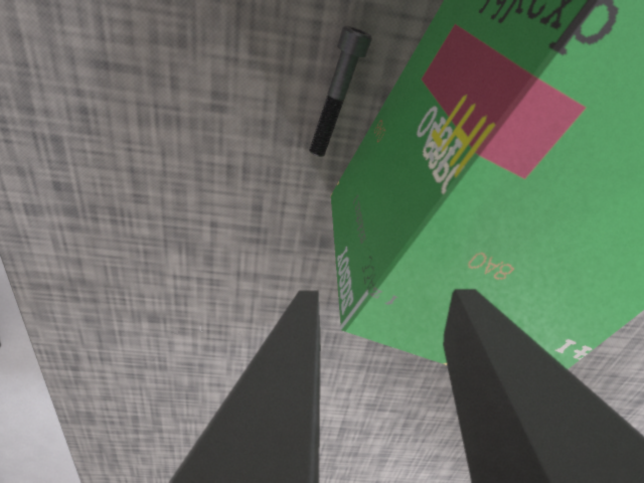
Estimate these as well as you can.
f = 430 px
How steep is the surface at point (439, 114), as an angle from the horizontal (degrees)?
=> 90
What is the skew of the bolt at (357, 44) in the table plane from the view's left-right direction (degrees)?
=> 72
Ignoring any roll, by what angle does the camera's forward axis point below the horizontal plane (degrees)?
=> 54
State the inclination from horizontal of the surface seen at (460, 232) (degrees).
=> 0
